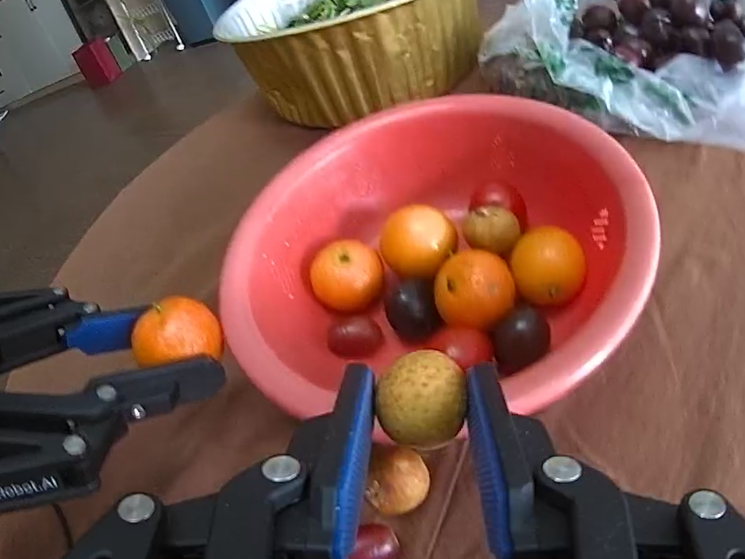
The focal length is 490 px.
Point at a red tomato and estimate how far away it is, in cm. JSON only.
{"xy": [493, 193], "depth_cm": 24.7}
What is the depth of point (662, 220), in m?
0.250
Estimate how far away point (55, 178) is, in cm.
177.1
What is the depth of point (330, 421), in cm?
9.6
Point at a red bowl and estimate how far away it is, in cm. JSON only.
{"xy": [436, 149], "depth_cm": 27.6}
